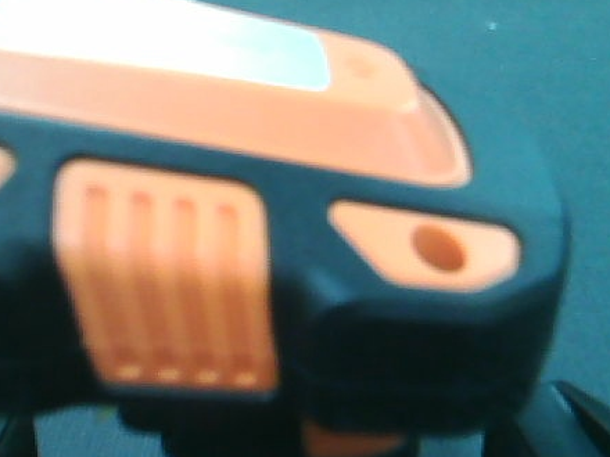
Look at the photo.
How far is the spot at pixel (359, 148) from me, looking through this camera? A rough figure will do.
The depth is 9 cm.
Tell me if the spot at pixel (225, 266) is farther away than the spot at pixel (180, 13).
no
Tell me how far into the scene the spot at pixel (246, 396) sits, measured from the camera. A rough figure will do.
6 cm, roughly.
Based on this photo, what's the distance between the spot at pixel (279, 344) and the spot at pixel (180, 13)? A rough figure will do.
Estimated: 5 cm.
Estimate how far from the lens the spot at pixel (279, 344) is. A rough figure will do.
The spot at pixel (279, 344) sits about 7 cm away.
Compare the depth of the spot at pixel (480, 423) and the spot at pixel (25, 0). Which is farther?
The spot at pixel (25, 0) is deeper.
